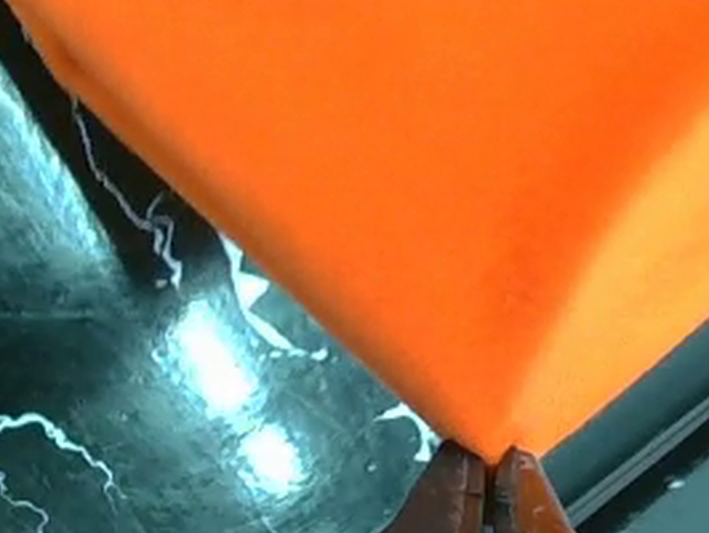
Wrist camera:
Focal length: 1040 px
What depth would a depth sensor at the camera report for the spot at [11, 494] in cm? Number only. Answer: 20.6
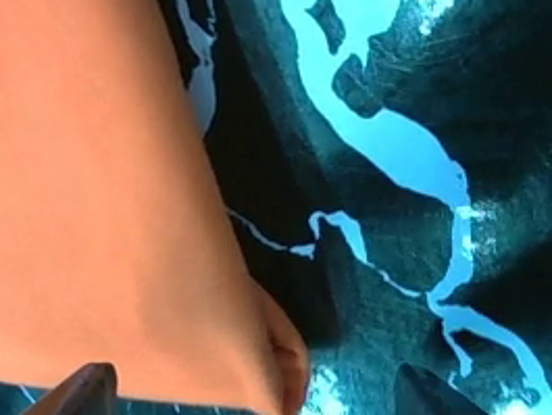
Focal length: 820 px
What depth would a depth sensor at the camera report for the spot at [311, 61] in cm? Number only. Answer: 13.5
